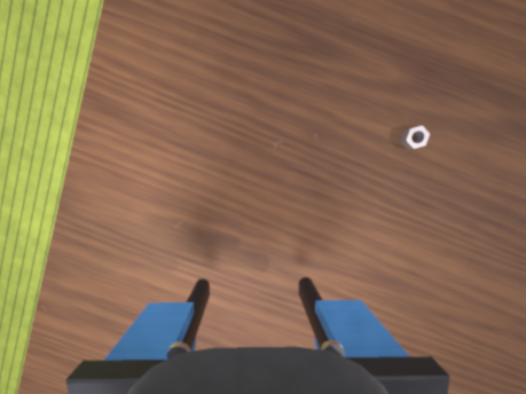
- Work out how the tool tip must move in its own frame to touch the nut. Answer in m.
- 0.084 m right / 0.075 m up / 0.012 m forward
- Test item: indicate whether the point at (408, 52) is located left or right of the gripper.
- right
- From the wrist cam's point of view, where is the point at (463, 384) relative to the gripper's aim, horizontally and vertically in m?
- 0.128 m right / 0.070 m down
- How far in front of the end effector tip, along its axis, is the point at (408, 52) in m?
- 0.013 m
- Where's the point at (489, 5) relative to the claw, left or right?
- right
